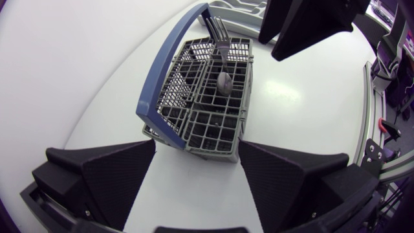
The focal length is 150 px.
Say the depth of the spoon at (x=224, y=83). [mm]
Approximately 207 millimeters.
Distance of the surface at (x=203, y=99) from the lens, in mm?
The surface at (x=203, y=99) sits about 225 millimeters away.
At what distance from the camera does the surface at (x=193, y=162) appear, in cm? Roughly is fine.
The camera is 30 centimeters from the surface at (x=193, y=162).
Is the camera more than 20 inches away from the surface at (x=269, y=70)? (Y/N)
N.
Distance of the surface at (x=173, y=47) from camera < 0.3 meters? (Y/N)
Y.
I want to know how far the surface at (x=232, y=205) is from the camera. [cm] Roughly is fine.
It's 23 centimeters away.
